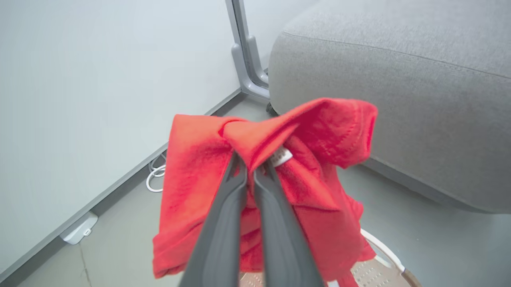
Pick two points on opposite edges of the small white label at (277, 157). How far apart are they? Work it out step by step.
Real size ≈ 1.0 cm
Edge pixels: (271, 162), (288, 150)
Apparent size = sqrt((288 - 271)^2 + (162 - 150)^2) = 21 px
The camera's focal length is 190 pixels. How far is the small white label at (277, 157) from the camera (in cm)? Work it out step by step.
Depth = focal length * real size / apparent size = 190 * 1.0 / 21 = 9.0 cm
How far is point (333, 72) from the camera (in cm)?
37.1
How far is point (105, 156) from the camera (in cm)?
51.1
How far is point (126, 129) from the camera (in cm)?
52.4
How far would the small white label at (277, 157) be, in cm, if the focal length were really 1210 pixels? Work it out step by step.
Depth = focal length * real size / apparent size = 1210 * 1.0 / 21 = 57.6 cm
